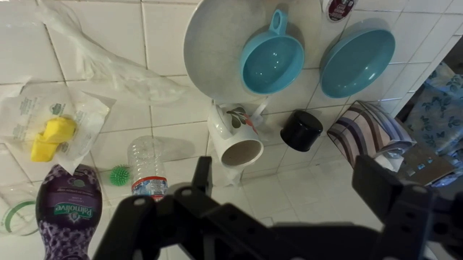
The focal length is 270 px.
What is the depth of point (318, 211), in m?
0.719
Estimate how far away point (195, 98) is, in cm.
47.2
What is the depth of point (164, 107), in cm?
46.4
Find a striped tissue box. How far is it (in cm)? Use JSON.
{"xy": [361, 134], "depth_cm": 61.1}
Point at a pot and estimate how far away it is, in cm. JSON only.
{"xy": [302, 130], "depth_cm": 54.5}
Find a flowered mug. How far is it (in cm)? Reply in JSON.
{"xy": [237, 141], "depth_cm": 43.6}
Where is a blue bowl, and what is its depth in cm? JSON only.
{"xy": [358, 63], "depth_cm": 50.9}
